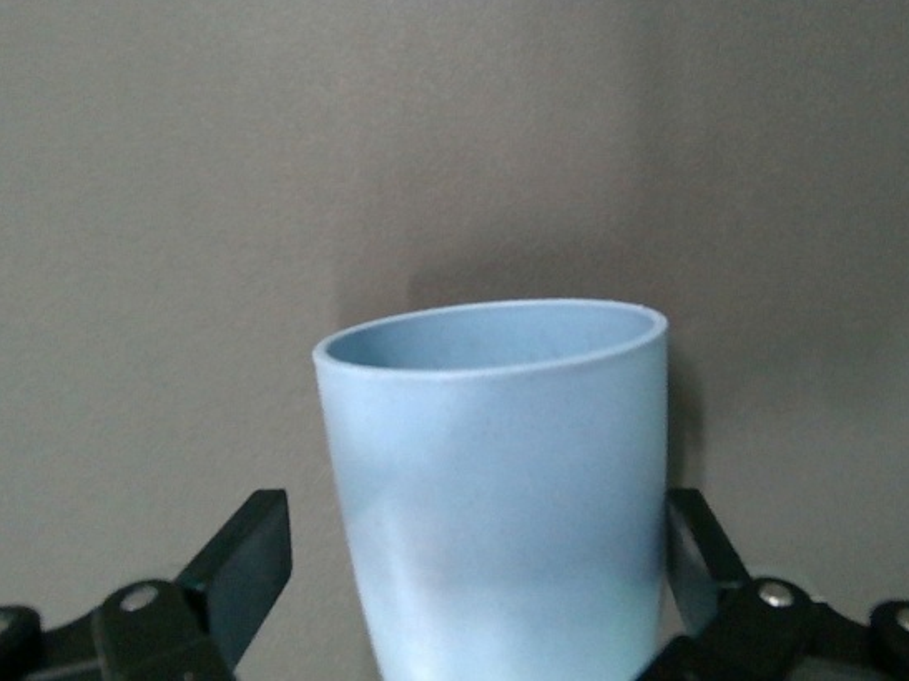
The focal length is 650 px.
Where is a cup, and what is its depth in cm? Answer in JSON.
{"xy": [497, 427], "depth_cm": 11.5}
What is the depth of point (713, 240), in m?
0.182
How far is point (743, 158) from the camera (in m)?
0.181
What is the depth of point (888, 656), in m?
0.091
